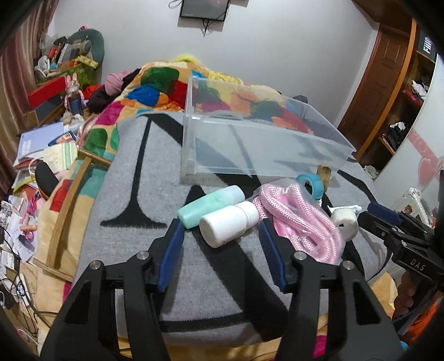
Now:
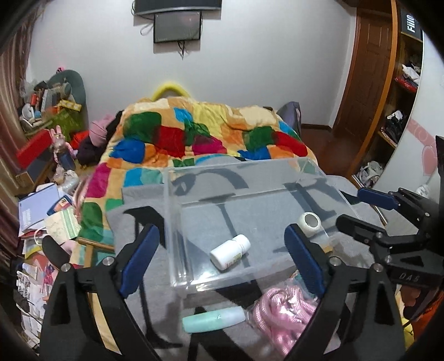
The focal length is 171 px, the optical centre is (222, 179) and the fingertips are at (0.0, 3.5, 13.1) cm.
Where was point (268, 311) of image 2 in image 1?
[268, 195]
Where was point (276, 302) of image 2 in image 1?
[276, 189]
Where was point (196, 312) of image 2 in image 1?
[194, 192]
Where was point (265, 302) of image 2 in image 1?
[266, 189]
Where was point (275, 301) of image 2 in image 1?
[275, 188]
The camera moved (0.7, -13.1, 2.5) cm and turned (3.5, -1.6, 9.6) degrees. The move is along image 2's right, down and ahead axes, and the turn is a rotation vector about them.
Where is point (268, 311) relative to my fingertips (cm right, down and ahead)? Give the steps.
Match in image 1: (268, 195)
Lens distortion: too large to triangulate
Depth by eye ≈ 14.3 cm
Right of the camera ≈ 5.2 cm
Down from the camera ≈ 14.8 cm
From the fingertips = (right, down, depth) - fingertips = (5.2, 14.8, 14.3) - (0.0, 3.5, 13.1) = (5.2, 11.3, 1.2) cm
Between the fingers? no
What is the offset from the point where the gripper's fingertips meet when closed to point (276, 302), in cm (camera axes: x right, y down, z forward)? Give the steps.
Match in image 1: (276, 189)
Lens distortion: too large to triangulate
Depth by eye ≈ 15.1 cm
Right of the camera ≈ 6.2 cm
Down from the camera ≈ 14.1 cm
From the fingertips = (right, down, depth) - fingertips = (6.2, 14.1, 15.1) - (0.0, 3.5, 13.1) = (6.2, 10.6, 2.0) cm
Between the fingers? no
